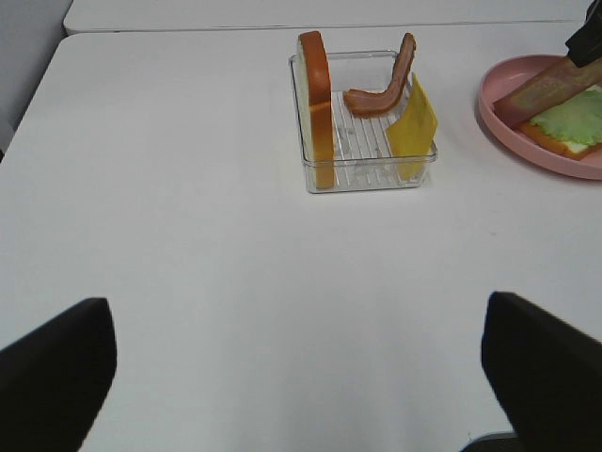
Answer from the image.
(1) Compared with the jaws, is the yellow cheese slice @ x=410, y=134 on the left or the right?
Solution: Confirmed: right.
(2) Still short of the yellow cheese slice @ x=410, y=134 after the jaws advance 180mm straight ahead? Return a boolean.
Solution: true
